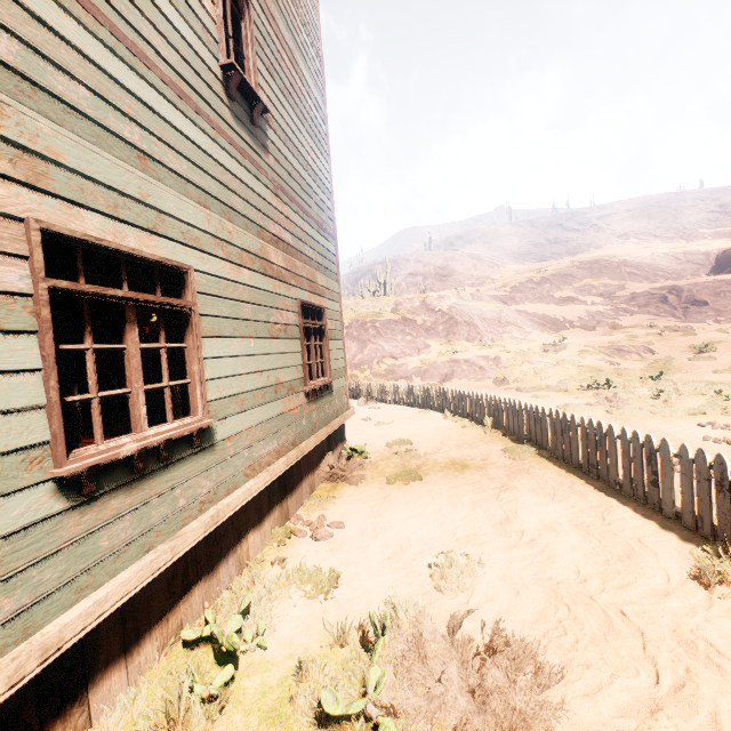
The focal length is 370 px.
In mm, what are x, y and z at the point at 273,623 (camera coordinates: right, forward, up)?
(-840, 3340, -2354)

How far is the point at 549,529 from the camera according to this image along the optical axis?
4.68 metres

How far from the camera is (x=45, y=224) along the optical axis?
2170 mm

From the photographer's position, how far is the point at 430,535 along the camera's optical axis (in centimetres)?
475

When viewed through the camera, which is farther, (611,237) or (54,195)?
(611,237)

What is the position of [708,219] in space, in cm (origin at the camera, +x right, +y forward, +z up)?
(6151, 6550, 2610)

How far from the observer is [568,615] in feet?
10.5

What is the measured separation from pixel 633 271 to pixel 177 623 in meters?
53.7

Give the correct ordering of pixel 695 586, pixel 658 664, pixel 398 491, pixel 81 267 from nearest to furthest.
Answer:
1. pixel 81 267
2. pixel 658 664
3. pixel 695 586
4. pixel 398 491

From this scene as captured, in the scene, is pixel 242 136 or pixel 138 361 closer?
pixel 138 361

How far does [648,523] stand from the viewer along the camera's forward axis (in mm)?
4586

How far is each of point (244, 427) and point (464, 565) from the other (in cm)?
286

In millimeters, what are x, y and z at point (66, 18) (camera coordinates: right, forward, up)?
(-1984, 2428, 2303)

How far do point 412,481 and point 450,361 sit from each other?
56.7 feet

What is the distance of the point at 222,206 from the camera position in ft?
13.4

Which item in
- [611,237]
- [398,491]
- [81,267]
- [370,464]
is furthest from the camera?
[611,237]

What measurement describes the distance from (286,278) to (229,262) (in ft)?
5.04

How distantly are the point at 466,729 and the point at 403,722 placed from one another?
370 mm

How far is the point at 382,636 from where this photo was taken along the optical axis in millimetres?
2664

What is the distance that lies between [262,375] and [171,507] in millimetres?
1995

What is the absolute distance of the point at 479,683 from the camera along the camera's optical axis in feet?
7.89

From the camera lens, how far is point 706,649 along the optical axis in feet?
9.05

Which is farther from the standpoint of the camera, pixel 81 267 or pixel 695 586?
pixel 695 586
